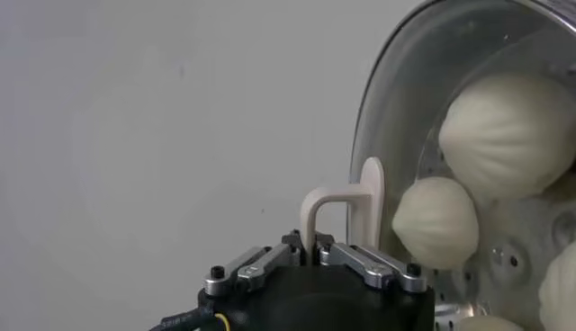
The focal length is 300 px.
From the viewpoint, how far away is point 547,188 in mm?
172

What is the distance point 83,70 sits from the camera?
467 millimetres

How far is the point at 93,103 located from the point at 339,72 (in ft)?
1.33

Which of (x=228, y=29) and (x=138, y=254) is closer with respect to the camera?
(x=228, y=29)

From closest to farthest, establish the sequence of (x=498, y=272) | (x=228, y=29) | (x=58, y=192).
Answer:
(x=498, y=272) < (x=228, y=29) < (x=58, y=192)

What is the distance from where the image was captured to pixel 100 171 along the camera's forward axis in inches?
19.51

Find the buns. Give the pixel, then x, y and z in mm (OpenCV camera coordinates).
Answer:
(508,135), at (120, -18, 162)

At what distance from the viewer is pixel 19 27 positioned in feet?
1.49

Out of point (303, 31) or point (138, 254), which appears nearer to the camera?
point (303, 31)

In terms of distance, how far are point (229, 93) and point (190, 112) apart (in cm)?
7.1

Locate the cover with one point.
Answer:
(396, 108)

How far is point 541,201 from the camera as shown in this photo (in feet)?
0.58

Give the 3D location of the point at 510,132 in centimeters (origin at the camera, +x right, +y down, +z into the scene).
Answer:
(12.1, -2.0, 16.1)

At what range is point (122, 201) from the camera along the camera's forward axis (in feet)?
1.66

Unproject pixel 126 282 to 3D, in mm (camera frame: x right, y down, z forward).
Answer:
(-295, 205, 525)

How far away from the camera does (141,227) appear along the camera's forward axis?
510mm

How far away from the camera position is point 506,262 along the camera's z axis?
0.654ft

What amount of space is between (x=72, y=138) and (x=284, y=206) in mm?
371

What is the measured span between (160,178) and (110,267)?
19.1 cm
